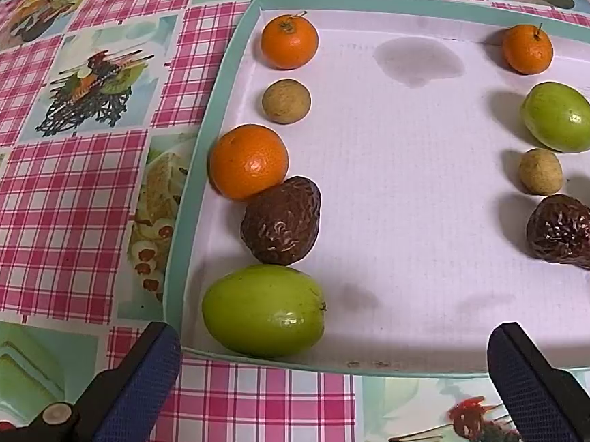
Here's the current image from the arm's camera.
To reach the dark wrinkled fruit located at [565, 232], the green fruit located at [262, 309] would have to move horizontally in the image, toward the right.
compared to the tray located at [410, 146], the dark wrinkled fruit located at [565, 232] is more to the right in this shot.
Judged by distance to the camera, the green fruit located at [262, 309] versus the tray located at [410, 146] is closer.
